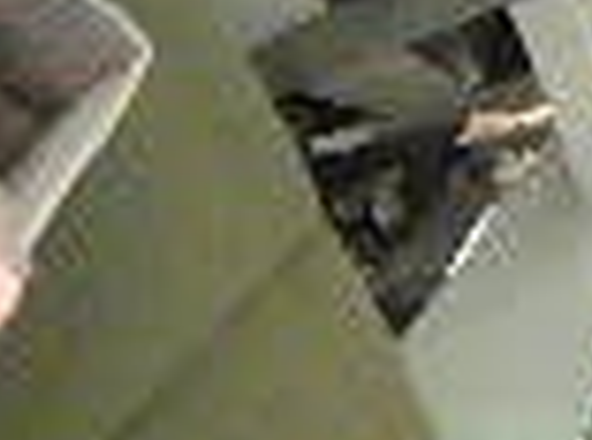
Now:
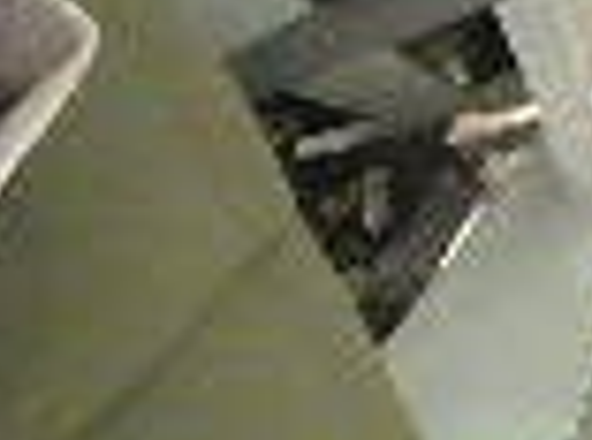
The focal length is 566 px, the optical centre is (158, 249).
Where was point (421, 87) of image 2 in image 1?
[434, 86]
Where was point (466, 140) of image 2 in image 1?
[479, 140]
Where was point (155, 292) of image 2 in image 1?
[189, 295]
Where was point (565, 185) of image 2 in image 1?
[579, 187]
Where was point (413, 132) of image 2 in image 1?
[426, 132]
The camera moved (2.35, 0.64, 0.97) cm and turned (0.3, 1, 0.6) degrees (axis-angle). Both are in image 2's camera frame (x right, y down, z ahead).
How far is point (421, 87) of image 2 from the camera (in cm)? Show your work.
In image 1: (434, 86)
Lens distortion: too large to triangulate
Estimated depth ≈ 531.1 cm
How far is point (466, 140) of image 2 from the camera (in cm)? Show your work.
In image 1: (479, 140)
Lens distortion: too large to triangulate
Estimated depth ≈ 559.6 cm
